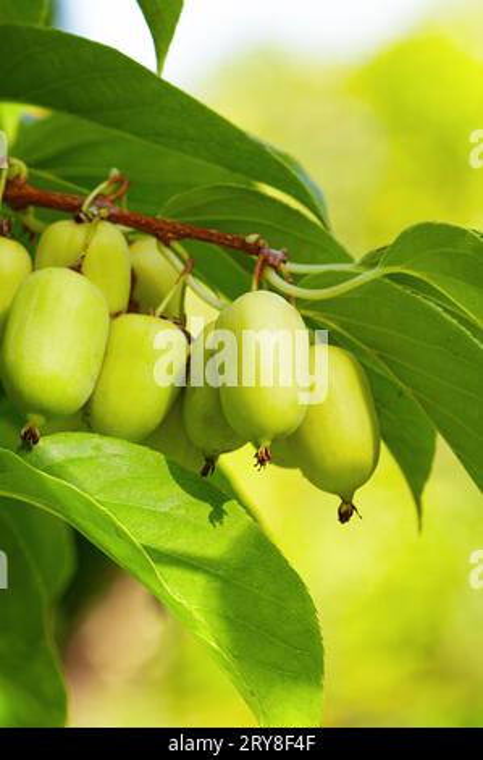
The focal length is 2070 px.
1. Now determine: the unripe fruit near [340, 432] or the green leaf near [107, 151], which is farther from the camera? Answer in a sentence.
When the unripe fruit near [340, 432] and the green leaf near [107, 151] are compared by camera distance, the farther is the green leaf.
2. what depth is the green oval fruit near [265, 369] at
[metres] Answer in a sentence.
In camera coordinates, the green oval fruit near [265, 369] has a depth of 0.319 m.
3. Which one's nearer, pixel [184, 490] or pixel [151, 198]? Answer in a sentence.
Between pixel [184, 490] and pixel [151, 198], the one closer to the camera is pixel [184, 490].
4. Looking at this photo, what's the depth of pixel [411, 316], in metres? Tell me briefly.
The range from the camera to pixel [411, 316] is 0.328 m.
